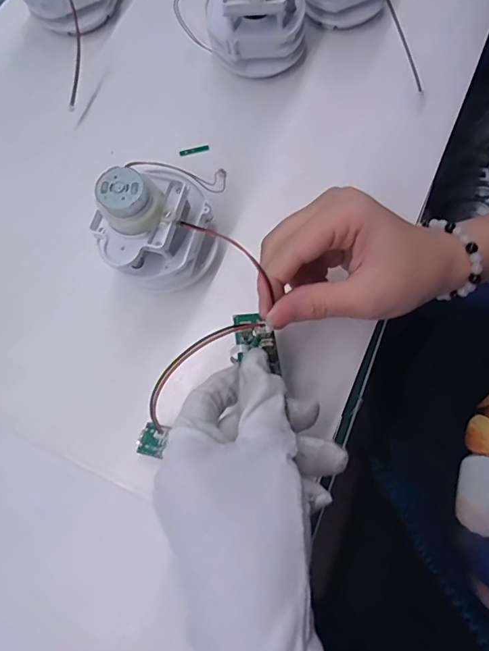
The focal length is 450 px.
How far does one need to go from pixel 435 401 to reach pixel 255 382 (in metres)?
0.249

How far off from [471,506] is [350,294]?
22.8 cm

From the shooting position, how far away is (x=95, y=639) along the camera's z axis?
587 mm

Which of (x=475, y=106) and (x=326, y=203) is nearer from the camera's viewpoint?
(x=326, y=203)

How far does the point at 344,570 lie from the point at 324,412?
0.269m

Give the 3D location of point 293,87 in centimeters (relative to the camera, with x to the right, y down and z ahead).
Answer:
(3.8, -18.2, 32.1)

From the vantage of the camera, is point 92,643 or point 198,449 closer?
point 198,449

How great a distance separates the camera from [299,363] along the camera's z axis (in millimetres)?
279

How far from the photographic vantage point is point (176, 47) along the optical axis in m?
0.325

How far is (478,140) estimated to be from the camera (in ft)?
2.011

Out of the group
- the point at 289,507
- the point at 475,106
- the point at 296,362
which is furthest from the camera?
the point at 475,106

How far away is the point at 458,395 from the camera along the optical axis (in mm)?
406

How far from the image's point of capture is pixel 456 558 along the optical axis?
1.092ft

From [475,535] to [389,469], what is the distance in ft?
0.232

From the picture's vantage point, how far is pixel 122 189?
221 millimetres

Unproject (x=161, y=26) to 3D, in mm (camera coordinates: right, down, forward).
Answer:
(-64, -230, 325)

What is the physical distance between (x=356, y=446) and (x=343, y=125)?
0.835ft

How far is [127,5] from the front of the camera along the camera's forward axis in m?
0.345

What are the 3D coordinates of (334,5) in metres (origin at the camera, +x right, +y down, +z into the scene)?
(0.066, -0.235, 0.299)

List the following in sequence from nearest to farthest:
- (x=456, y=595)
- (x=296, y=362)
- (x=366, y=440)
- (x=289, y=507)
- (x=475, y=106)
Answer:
(x=289, y=507)
(x=296, y=362)
(x=456, y=595)
(x=366, y=440)
(x=475, y=106)

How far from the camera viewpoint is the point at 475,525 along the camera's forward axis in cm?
33.5

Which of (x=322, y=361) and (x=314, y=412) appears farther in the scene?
(x=322, y=361)
